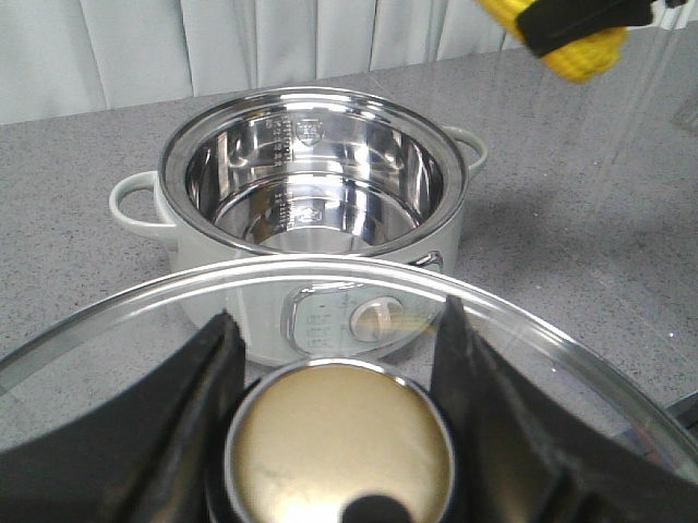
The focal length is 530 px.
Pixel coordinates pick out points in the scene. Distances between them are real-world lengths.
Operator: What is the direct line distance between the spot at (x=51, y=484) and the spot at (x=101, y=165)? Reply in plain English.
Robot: A straight line from the spot at (x=51, y=484) to the spot at (x=101, y=165) would be 0.633 meters long.
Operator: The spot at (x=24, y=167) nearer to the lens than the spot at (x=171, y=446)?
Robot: no
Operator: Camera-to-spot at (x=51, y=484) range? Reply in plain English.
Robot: From the lens, the spot at (x=51, y=484) is about 0.061 meters away.
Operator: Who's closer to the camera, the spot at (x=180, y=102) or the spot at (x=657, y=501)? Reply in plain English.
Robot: In the comparison between the spot at (x=180, y=102) and the spot at (x=657, y=501), the closer to the camera is the spot at (x=657, y=501).
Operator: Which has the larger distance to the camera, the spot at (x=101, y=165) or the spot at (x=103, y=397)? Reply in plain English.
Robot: From the camera's viewpoint, the farther of the spot at (x=101, y=165) and the spot at (x=103, y=397) is the spot at (x=101, y=165).
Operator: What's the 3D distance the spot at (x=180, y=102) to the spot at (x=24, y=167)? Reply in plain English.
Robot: The real-world distance between the spot at (x=180, y=102) and the spot at (x=24, y=167) is approximately 0.218 meters.
